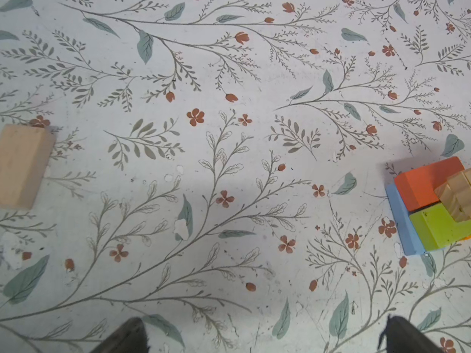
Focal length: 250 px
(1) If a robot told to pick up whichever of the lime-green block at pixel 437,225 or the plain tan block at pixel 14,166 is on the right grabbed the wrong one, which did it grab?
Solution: the plain tan block
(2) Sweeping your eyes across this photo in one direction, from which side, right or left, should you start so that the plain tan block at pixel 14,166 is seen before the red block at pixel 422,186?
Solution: left
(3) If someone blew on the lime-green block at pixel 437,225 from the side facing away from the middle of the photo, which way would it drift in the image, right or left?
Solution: left
